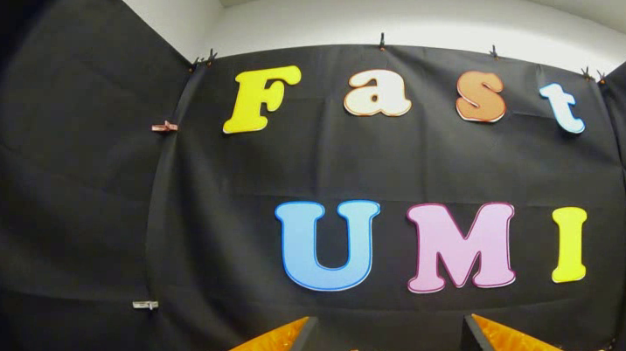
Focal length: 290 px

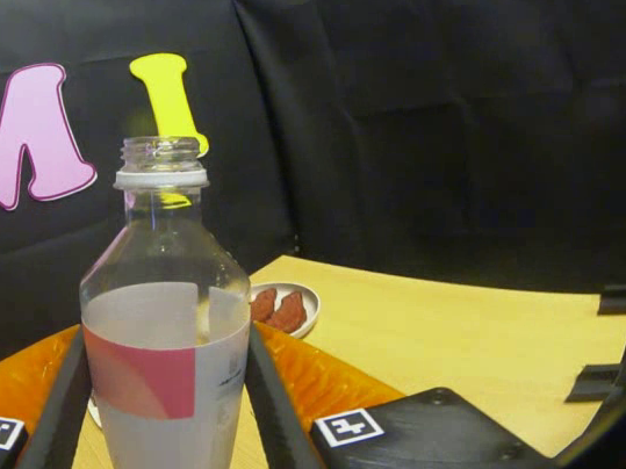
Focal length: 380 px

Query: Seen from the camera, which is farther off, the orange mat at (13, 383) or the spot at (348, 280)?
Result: The spot at (348, 280).
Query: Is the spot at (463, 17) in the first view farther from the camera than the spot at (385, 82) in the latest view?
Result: Yes.
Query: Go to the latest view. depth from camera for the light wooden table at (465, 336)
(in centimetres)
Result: 56 cm.
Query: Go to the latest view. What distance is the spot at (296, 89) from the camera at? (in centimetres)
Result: 106 cm.
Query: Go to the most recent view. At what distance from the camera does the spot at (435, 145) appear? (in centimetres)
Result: 95 cm.
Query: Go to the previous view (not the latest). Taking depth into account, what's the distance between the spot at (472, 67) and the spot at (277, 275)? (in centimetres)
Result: 116 cm.
